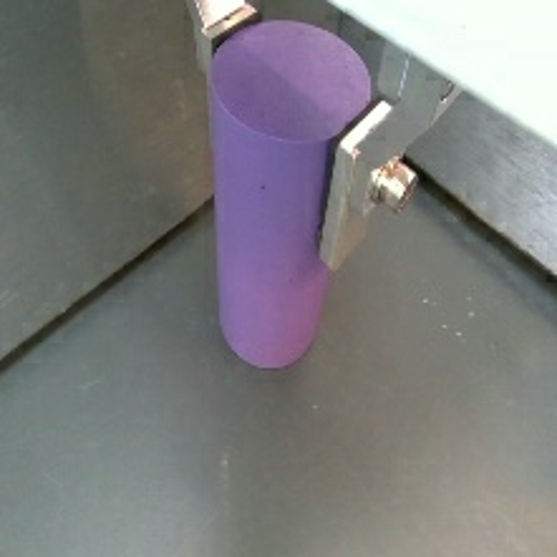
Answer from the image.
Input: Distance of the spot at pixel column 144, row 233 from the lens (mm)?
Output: 200 mm
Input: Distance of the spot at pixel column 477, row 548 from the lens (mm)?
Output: 161 mm
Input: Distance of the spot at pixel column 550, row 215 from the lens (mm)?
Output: 215 mm
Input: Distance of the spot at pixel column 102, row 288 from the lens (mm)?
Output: 197 mm
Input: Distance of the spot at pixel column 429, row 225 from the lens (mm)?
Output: 239 mm
